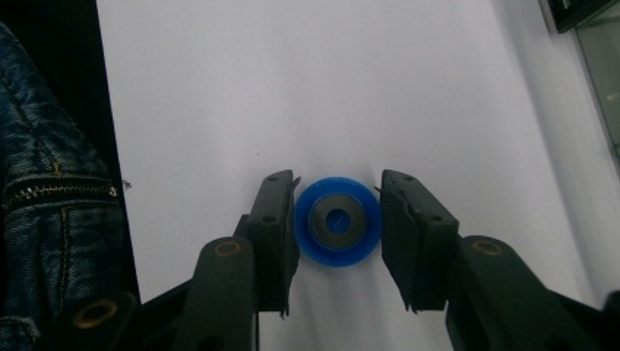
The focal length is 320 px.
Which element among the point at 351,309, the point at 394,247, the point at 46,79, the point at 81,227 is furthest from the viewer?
the point at 46,79

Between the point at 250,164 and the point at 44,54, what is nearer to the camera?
the point at 250,164

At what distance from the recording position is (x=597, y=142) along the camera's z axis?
0.113 m

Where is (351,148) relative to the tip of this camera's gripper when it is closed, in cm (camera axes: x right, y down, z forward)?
(0.6, -1.6, 0.2)

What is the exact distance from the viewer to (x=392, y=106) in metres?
0.116

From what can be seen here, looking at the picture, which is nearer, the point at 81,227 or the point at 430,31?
the point at 430,31

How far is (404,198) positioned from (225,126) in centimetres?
6.9

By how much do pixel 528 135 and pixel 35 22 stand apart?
29.1 centimetres

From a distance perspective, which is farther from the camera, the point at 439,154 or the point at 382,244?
the point at 439,154

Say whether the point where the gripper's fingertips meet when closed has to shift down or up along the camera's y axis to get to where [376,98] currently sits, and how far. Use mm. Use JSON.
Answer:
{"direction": "up", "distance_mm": 34}

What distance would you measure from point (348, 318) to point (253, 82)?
3.53 inches

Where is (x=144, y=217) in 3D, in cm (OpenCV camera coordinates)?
(-5.8, 1.5, 11.2)

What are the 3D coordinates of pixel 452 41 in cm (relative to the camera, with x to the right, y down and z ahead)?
(5.3, -5.0, 11.8)

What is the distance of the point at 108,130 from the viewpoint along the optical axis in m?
0.194

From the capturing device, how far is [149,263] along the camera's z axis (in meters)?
0.110

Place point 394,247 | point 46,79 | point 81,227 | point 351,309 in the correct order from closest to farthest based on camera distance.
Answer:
point 394,247 < point 351,309 < point 81,227 < point 46,79

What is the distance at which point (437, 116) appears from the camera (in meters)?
0.115

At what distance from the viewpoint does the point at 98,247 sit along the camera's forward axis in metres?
0.162

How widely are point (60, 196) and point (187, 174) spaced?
0.083 meters

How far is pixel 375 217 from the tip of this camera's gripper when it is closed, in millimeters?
23

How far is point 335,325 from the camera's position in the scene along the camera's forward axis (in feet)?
0.353

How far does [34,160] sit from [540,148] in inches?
8.46

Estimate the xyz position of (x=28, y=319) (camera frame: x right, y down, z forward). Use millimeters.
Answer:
(-121, 62, 136)

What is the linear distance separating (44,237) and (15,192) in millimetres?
23

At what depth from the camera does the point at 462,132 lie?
0.114m

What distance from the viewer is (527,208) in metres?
0.111

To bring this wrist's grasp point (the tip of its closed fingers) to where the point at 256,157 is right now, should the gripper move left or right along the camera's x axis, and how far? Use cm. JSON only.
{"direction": "left", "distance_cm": 2.8}
